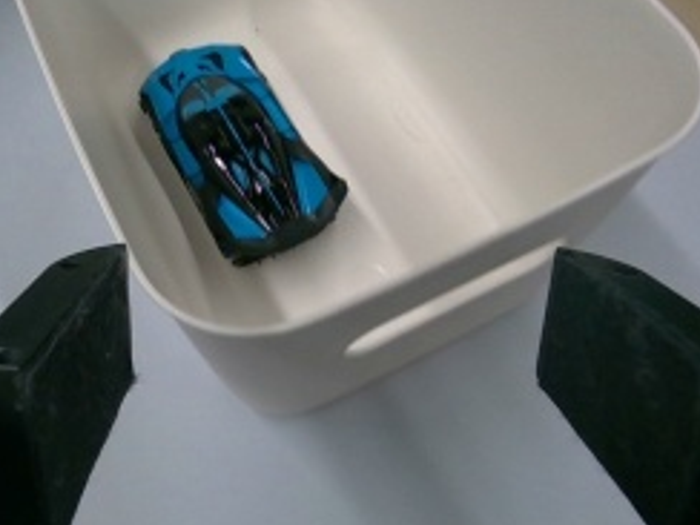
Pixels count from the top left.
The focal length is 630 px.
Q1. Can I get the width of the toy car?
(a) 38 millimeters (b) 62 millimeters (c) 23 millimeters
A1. b

